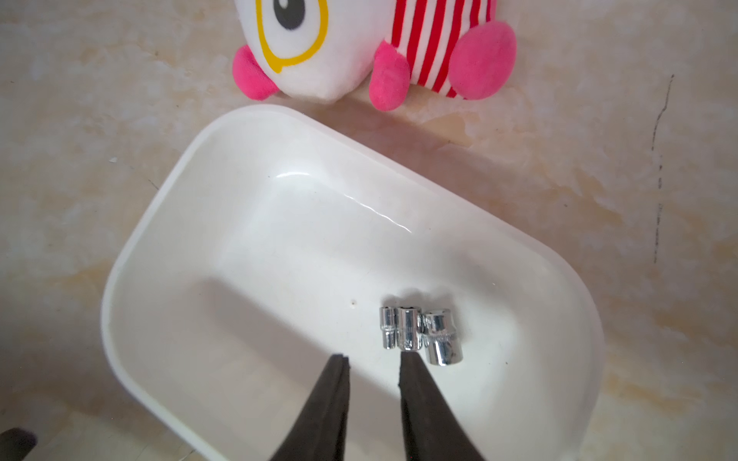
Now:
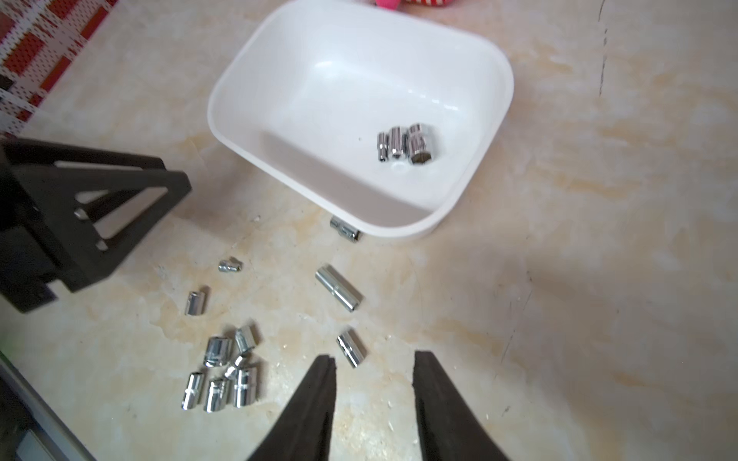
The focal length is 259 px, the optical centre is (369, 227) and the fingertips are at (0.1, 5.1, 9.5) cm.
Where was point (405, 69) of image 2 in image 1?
[418, 218]
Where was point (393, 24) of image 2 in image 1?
[396, 179]
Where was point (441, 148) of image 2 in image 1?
[465, 328]
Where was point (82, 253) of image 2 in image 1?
out of view
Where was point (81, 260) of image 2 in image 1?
out of view
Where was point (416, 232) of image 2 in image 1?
out of view
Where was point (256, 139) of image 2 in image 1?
[193, 298]
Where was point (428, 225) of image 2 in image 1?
out of view
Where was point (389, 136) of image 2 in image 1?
[398, 315]
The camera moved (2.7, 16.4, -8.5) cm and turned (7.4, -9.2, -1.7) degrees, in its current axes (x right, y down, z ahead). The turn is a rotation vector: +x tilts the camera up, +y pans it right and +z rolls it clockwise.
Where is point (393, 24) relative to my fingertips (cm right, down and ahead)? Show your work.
In image 1: (396, 179)
Lens distortion: small
With the camera's turn undone = (396, 179) rotated by (-7.4, 9.2, 1.7) degrees = (439, 214)
Parallax in y = 214 − 24 = 190 px
Pixels from centre = 214 − 227 = -13 px
Depth = (focal length × move down − pixels from centre × move ahead) ÷ parallax = (259 × 16.4 − (-13) × (-8.5)) ÷ 190 = (4247.6 − 110.5) ÷ 190 = 4137.1 ÷ 190 = 21.8 cm
Right of the camera ≈ 2.0 cm
Down from the camera ≈ -16.0 cm
From the fingertips = (right, down, depth) − fingertips = (2.0, -16.0, 21.8) − (0.1, 5.1, 9.5) = (1.9, -21.1, 12.3) cm
Between the fingers? no
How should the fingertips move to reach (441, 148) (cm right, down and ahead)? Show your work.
In image 1: (465, 328)
Lens distortion: small
With the camera's turn undone = (465, 328) rotated by (-7.4, 9.2, 1.7) degrees = (520, 383)
Parallax in y = 383 − 148 = 235 px
Pixels from centre = 383 − 227 = 156 px
Depth = (focal length × move down − pixels from centre × move ahead) ÷ parallax = (259 × 16.4 − 156 × (-8.5)) ÷ 235 = (4247.6 − (-1326)) ÷ 235 = 5573.6 ÷ 235 = 23.7 cm
Right of the camera ≈ 6.5 cm
Down from the camera ≈ -6.7 cm
From the fingertips = (right, down, depth) − fingertips = (6.5, -6.7, 23.7) − (0.1, 5.1, 9.5) = (6.4, -11.8, 14.2) cm
Between the fingers? no
